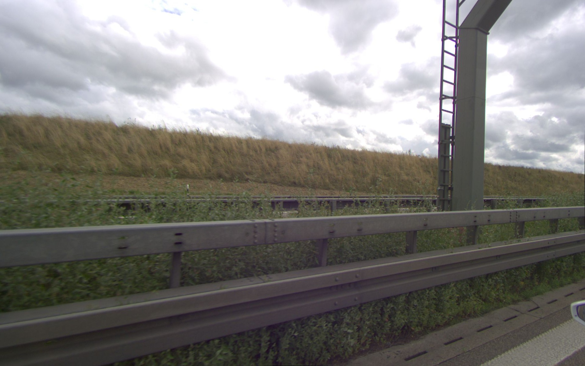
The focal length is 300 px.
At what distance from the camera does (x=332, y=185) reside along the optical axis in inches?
1106

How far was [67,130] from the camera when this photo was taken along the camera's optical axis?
21308mm

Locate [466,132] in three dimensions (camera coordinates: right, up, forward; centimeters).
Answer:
(308, 91, 539)

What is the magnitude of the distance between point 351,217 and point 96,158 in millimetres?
20854

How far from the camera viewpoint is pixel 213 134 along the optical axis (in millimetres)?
28275

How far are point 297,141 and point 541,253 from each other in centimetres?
3158

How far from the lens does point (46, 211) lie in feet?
8.03

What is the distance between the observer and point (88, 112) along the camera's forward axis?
947 inches

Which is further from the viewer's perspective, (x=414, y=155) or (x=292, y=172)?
(x=414, y=155)

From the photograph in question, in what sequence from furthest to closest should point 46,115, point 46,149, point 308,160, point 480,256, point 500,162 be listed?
point 500,162, point 308,160, point 46,115, point 46,149, point 480,256

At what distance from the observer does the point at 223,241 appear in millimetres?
2227

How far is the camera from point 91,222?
2.22m

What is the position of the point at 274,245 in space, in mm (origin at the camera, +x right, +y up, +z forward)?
(-184, -512, 2673)

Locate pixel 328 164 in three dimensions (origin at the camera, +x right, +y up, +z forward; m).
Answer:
(3.47, 2.08, 31.18)

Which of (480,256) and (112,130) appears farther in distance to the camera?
(112,130)

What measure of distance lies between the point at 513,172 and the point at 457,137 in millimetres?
61011

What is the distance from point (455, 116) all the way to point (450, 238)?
105 inches

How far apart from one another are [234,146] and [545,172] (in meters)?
70.4

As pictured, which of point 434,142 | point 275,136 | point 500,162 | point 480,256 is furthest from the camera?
point 500,162

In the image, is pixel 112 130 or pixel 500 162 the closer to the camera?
pixel 112 130

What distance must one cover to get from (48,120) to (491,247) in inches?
1087

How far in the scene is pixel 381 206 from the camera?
5.95 m

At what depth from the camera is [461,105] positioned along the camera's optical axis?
5462 millimetres
